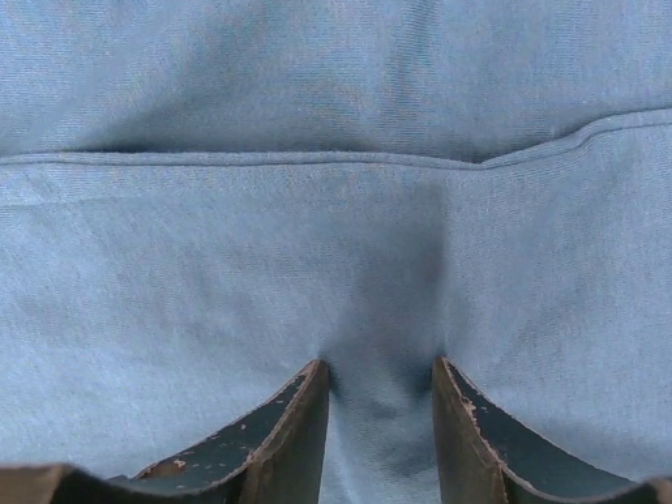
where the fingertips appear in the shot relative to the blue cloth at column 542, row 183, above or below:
below
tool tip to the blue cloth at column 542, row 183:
7 cm
